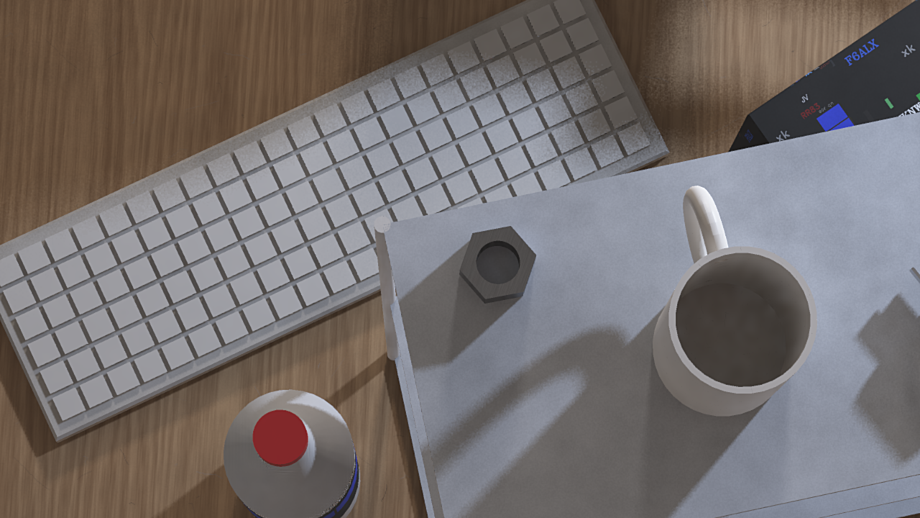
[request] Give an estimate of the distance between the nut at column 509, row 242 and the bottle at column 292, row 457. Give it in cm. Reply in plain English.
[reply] The straight-line distance between the nut at column 509, row 242 and the bottle at column 292, row 457 is 29 cm.
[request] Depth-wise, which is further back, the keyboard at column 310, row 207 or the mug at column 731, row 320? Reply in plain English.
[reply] Of the keyboard at column 310, row 207 and the mug at column 731, row 320, the one with the larger depth is the keyboard.
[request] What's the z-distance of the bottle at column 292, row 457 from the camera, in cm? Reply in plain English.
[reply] The camera's distance to the bottle at column 292, row 457 comes out to 178 cm.
